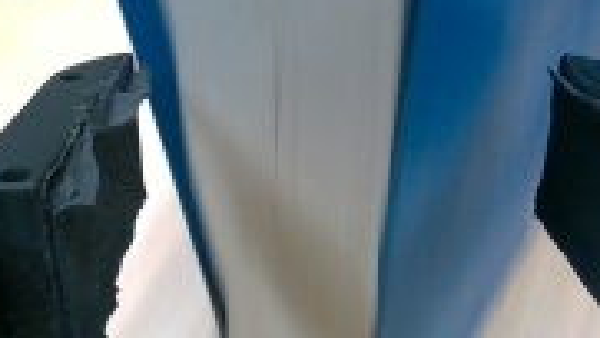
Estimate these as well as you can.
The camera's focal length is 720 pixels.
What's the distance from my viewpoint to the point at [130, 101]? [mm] Approximately 100 millimetres.
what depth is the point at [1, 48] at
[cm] 29.5 centimetres, roughly.
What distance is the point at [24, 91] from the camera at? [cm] The camera is 27.8 centimetres from the point at [24, 91].
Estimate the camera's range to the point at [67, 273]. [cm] Estimated at 8.1 centimetres.
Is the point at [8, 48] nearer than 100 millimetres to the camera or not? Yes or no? No
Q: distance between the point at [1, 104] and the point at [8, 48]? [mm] 34 millimetres
